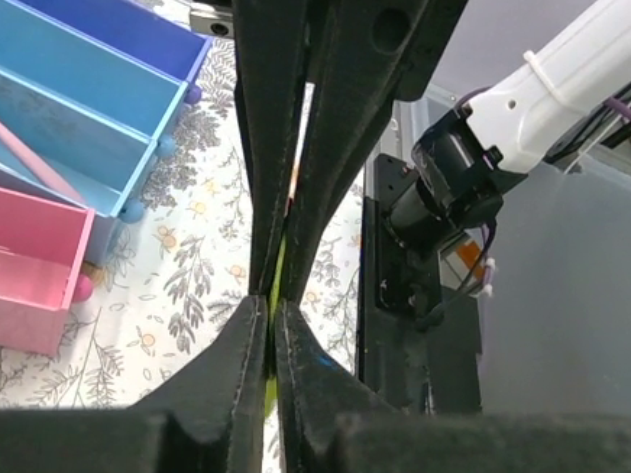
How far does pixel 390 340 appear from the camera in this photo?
1.656 feet

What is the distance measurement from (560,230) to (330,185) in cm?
66.1

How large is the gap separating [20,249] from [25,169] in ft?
0.240

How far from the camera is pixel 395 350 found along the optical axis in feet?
1.645

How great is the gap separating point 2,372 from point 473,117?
1.292 ft

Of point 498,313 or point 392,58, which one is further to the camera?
point 498,313

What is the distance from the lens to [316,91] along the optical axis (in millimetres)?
133

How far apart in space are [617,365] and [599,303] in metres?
0.080

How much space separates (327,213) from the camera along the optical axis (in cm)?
14.6

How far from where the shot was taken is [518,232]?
2.254 feet

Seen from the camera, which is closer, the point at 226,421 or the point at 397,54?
the point at 226,421

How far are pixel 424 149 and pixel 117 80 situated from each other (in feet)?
0.875

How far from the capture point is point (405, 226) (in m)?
0.551

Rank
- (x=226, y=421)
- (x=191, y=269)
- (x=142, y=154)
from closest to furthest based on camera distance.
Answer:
1. (x=226, y=421)
2. (x=142, y=154)
3. (x=191, y=269)

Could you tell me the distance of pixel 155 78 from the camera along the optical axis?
45.4 centimetres

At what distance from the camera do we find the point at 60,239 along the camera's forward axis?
0.374 metres

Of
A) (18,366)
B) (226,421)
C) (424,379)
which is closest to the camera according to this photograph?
(226,421)

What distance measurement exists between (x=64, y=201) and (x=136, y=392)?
13.7cm

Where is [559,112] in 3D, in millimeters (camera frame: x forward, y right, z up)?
(431, 180, 92)

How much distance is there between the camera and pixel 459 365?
52.5 centimetres

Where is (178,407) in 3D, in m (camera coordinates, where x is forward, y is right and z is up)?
(0.077, -0.019, -0.024)

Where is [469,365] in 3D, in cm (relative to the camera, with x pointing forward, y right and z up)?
(53.1, 14.1, -11.9)
